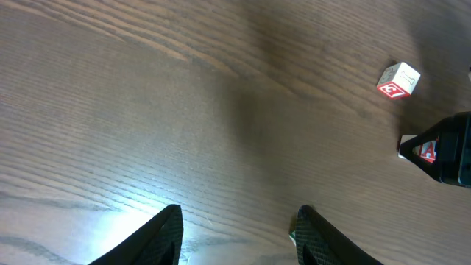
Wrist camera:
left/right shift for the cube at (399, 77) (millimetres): right 196
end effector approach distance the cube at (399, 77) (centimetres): 21.5
